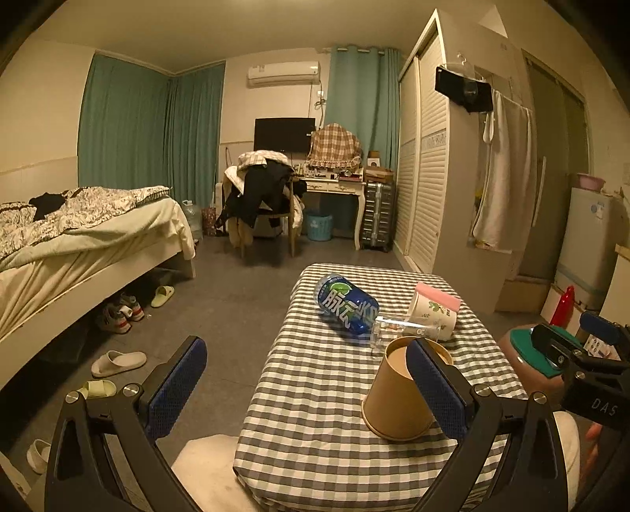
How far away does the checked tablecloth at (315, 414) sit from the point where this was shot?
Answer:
Approximately 0.232 m.
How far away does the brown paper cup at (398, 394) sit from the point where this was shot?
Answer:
Approximately 0.183 m.
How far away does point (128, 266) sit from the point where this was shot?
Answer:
Approximately 1.009 m.
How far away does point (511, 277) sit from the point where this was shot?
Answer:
Approximately 1.229 m.
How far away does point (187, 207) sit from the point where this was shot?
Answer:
Approximately 2.433 m.
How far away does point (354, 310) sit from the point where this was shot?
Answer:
Approximately 0.345 m.
